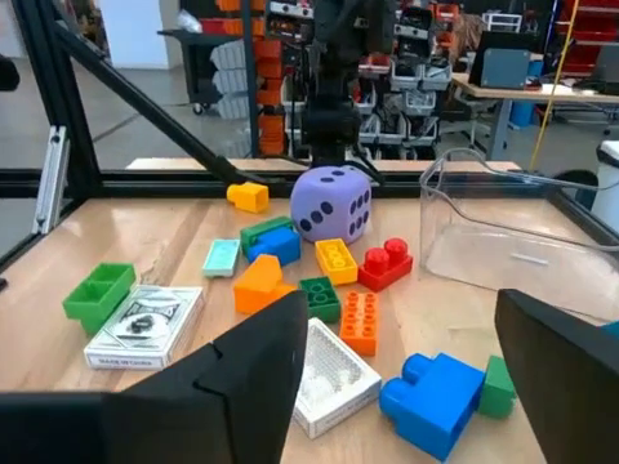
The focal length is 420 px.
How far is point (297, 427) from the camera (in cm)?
29.9
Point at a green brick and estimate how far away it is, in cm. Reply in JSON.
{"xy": [323, 298], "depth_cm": 40.3}
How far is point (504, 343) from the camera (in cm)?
9.9
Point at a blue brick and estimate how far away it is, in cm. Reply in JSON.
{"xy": [428, 400], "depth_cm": 28.7}
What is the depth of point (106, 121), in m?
3.475
